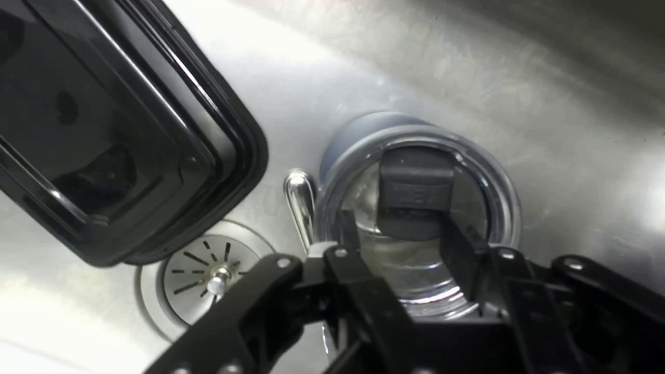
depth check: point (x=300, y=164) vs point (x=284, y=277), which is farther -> point (x=300, y=164)
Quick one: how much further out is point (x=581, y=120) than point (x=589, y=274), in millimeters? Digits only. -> 140
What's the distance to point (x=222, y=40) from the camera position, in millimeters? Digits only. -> 240
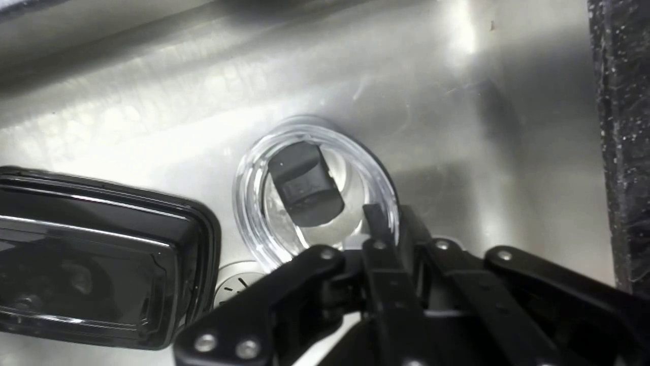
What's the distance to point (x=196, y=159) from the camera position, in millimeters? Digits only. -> 328
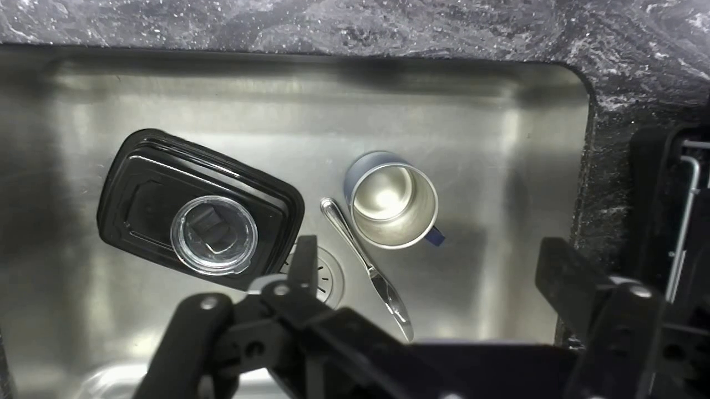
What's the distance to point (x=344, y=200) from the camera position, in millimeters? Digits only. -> 498
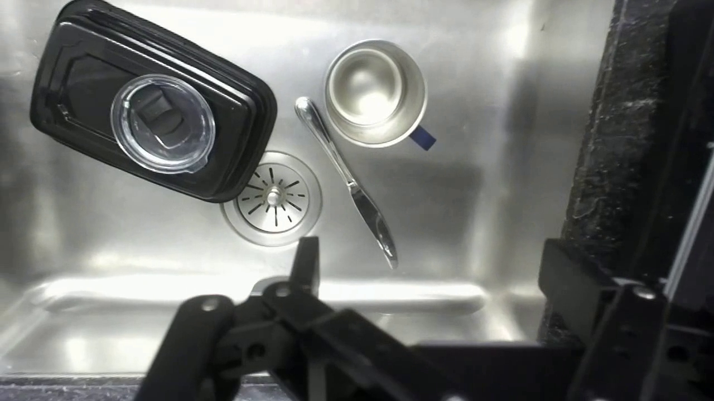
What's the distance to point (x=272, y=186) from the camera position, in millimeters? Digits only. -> 459
